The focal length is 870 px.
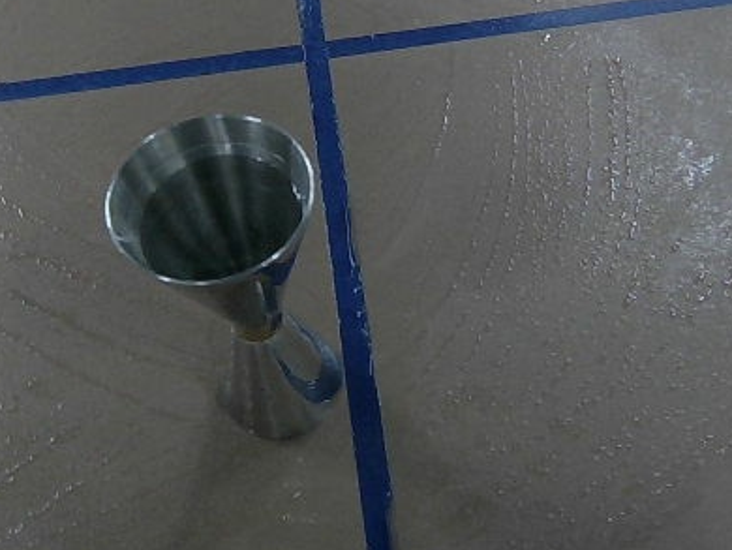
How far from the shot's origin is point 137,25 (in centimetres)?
39.7

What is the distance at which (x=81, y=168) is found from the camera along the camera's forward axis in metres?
0.360

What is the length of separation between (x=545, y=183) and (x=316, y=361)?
118 mm

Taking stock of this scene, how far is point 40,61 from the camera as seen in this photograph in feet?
1.280

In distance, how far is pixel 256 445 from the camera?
0.976 feet

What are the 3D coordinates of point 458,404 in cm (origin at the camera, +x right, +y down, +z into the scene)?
(3.2, 4.4, 29.9)

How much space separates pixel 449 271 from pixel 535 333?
0.040 meters

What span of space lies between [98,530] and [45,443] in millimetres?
36

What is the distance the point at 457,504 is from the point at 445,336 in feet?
0.194

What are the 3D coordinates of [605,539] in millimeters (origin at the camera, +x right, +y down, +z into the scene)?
(76, 84, 273)

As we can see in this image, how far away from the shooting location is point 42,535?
0.948 feet

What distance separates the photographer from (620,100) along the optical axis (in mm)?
358

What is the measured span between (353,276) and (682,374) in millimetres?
123

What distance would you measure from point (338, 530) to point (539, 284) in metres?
0.112

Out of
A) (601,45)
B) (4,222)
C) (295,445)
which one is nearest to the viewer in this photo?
(295,445)

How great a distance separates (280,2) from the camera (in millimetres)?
398

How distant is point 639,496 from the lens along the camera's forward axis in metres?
0.279

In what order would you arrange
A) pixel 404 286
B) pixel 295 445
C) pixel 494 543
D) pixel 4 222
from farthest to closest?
1. pixel 4 222
2. pixel 404 286
3. pixel 295 445
4. pixel 494 543

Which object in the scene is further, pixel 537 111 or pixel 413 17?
pixel 413 17

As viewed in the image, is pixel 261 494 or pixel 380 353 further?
pixel 380 353

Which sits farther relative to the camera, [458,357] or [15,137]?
[15,137]

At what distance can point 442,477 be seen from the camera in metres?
0.287

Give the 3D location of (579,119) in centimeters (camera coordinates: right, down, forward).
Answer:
(8.8, -6.5, 35.4)
